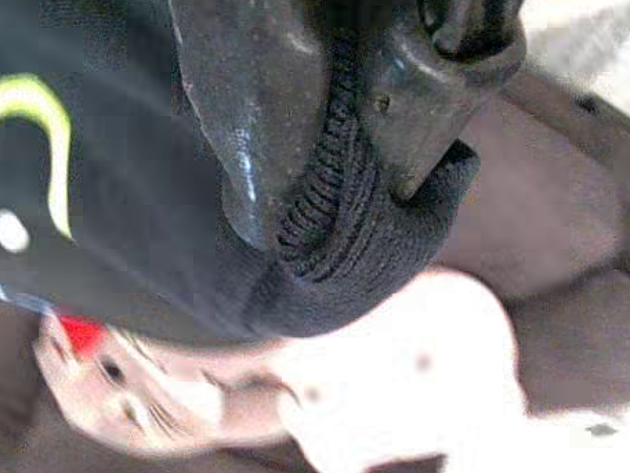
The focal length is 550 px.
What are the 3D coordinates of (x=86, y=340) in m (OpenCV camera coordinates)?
(-0.328, 0.149, 0.766)

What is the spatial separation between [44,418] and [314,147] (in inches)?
37.66

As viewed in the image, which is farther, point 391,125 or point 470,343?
point 470,343

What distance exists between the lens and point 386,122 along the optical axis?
0.203 ft

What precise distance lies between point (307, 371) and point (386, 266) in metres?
0.621

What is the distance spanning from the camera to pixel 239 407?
69.6 centimetres

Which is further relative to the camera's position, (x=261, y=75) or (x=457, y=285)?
(x=457, y=285)

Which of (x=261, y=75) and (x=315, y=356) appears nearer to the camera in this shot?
(x=261, y=75)

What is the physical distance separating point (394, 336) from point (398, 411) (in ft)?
0.337

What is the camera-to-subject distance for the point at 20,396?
846mm

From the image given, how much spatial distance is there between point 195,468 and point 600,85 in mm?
909

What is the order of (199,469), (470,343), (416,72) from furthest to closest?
(199,469) > (470,343) > (416,72)

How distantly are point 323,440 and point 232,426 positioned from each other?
4.84 inches

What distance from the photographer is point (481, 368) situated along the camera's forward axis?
639 millimetres

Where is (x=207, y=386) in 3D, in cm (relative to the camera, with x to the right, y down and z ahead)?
(-13.5, 18.8, 67.2)

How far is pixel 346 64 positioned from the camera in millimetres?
61

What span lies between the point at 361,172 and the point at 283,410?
0.685 metres

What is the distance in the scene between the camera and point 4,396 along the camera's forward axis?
83.8 centimetres

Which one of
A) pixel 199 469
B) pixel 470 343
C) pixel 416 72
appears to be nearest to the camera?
pixel 416 72

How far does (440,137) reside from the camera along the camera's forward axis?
0.064 m

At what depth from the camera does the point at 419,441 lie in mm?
686

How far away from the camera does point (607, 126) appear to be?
0.842 meters

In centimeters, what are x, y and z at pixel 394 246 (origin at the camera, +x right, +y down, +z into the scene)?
(1.0, 0.1, 7.3)
